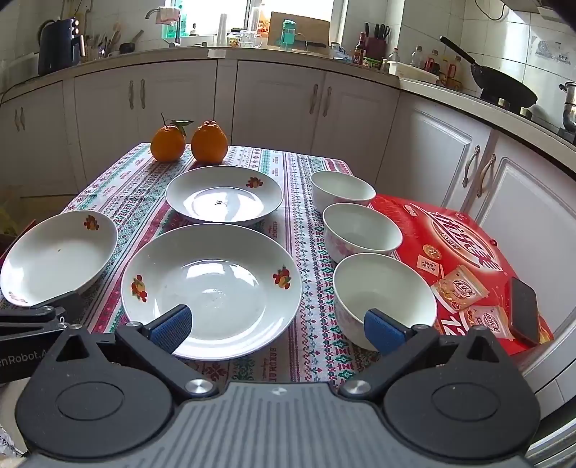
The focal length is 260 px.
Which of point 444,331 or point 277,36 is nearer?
point 444,331

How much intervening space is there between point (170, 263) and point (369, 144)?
1193 mm

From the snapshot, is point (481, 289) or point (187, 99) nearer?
point (481, 289)

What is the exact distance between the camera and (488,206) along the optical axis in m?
0.597

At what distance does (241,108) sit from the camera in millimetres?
1067

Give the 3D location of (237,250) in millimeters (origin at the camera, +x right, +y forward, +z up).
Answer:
(-50, 317, -4)

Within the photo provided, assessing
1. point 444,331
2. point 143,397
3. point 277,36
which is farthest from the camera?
point 277,36

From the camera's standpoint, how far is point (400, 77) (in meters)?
0.937

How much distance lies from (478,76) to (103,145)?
67.24 inches

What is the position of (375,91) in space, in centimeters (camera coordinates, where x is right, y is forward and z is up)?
(44.5, 102.5, 71.7)

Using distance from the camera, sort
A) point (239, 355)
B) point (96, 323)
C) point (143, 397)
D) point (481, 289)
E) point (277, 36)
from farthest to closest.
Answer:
point (277, 36), point (481, 289), point (96, 323), point (239, 355), point (143, 397)

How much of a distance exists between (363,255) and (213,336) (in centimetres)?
17.3

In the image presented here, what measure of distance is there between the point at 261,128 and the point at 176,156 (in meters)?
0.707

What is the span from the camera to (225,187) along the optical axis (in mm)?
455

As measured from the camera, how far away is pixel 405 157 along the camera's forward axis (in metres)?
1.046

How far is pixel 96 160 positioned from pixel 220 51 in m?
0.831

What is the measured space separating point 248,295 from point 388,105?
1.204 m

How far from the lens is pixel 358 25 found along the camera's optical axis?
1153 mm

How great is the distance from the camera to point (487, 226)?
1.972 feet

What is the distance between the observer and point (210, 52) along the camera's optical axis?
0.865 meters

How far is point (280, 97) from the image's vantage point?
1045 millimetres

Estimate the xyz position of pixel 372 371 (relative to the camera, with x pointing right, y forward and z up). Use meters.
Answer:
(0.024, 0.062, -0.033)
